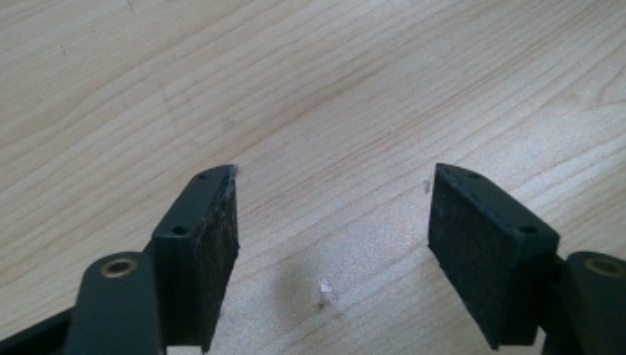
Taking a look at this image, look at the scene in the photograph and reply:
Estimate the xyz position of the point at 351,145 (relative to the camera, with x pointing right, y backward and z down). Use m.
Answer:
(0.015, -0.149, -0.012)

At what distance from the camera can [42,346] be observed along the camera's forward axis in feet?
0.201

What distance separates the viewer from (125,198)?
0.157 meters

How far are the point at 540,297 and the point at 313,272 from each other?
72 millimetres

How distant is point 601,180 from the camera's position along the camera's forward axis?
0.422 feet

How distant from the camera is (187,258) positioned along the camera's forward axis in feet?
0.232

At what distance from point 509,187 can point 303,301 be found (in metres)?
0.078

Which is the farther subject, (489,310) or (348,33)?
(348,33)

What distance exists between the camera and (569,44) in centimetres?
15.2

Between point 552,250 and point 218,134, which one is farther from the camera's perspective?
point 218,134

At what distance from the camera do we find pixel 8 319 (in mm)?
143

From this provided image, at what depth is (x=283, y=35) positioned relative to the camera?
0.179 meters

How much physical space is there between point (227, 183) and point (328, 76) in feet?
0.284

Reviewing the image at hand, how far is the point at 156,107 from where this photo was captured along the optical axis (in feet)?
0.572

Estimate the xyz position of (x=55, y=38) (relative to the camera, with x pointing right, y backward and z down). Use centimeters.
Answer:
(-14.3, -20.8, -7.7)

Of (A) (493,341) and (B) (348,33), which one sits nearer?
(A) (493,341)

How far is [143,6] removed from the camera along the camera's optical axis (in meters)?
0.206

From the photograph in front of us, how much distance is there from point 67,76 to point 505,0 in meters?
0.209

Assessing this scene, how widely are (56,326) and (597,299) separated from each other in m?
0.085

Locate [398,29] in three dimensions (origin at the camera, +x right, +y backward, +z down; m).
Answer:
(0.037, -0.169, -0.063)

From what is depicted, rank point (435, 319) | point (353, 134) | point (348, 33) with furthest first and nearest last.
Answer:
point (348, 33), point (353, 134), point (435, 319)

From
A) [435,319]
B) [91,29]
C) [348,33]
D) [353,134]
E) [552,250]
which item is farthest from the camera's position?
[91,29]

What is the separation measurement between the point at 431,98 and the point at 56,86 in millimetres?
181
